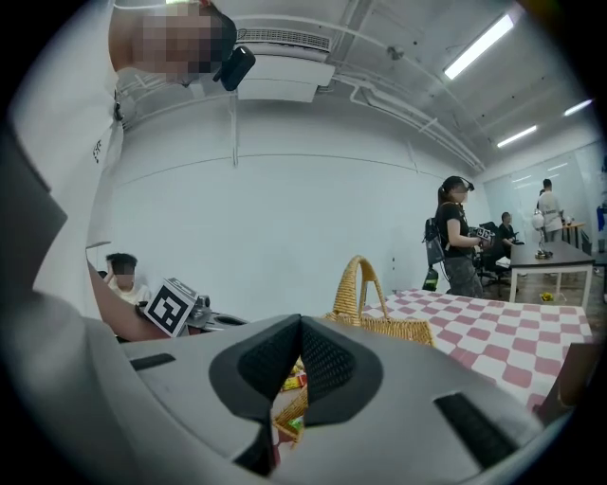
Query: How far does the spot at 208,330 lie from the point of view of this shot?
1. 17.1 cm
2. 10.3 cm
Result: 1. 17.1 cm
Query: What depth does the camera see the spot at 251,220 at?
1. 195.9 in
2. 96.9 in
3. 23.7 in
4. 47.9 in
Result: 4. 47.9 in
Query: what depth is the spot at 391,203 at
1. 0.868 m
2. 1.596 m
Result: 2. 1.596 m
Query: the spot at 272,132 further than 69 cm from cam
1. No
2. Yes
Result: 2. Yes
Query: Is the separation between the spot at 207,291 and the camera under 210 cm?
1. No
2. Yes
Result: 2. Yes
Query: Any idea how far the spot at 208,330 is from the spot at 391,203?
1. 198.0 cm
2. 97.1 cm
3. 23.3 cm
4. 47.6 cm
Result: 1. 198.0 cm
